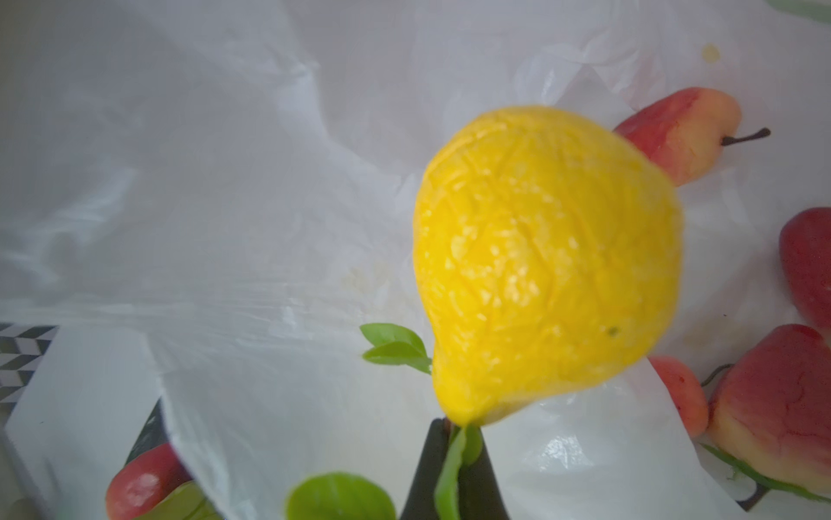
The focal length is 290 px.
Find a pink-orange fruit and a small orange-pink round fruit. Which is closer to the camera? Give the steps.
Pink-orange fruit: at (771, 398), depth ≈ 14.3 cm
Small orange-pink round fruit: at (679, 380), depth ≈ 17.0 cm
Comparison: 14.3 < 17.0
Closer: pink-orange fruit
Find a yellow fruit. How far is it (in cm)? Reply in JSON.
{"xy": [549, 221], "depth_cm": 5.4}
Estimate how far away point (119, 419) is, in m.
0.343
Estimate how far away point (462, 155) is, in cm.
6.4
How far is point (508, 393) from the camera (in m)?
0.069
